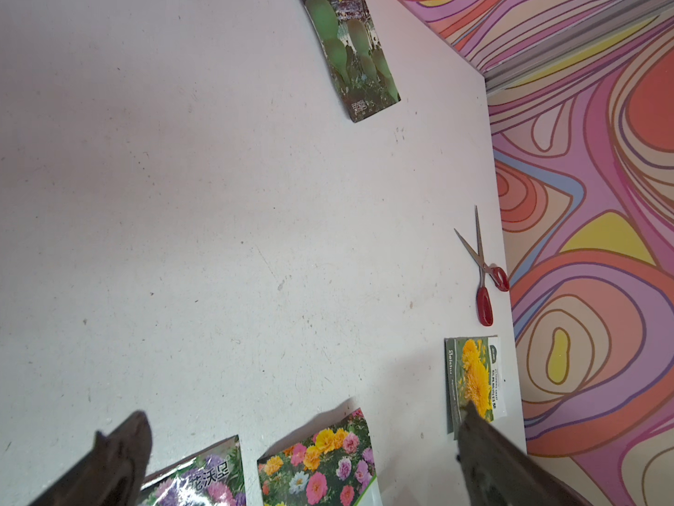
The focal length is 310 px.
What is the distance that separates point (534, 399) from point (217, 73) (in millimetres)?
733

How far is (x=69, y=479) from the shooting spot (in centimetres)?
6.1

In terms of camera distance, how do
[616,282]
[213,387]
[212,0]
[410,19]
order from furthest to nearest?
1. [616,282]
2. [410,19]
3. [212,0]
4. [213,387]

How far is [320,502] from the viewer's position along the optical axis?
24.3 cm

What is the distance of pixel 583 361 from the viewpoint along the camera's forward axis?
0.593 metres

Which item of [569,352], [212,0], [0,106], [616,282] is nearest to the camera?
[0,106]

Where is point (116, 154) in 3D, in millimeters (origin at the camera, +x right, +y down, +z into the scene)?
(-133, -56, 171)

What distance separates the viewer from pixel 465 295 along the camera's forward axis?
478 mm

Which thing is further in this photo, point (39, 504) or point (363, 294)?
point (363, 294)

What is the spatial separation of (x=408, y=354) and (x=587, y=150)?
504 mm

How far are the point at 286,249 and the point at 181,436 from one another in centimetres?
14.2

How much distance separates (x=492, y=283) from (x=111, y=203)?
55.1 cm

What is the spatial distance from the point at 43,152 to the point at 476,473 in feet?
0.746

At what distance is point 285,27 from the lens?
11.04 inches

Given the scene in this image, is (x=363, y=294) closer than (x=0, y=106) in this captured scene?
No

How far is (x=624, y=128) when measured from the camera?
1.856ft

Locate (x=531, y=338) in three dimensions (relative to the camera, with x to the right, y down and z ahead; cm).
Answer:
(36.7, 15.3, 64.8)

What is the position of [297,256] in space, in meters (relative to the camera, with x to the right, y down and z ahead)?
(-0.035, 0.002, 0.263)

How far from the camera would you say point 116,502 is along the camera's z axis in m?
0.075

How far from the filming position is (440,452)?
38.6cm

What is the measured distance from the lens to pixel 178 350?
0.609 feet

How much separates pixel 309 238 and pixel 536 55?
2.078 ft

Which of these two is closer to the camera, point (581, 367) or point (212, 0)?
point (212, 0)
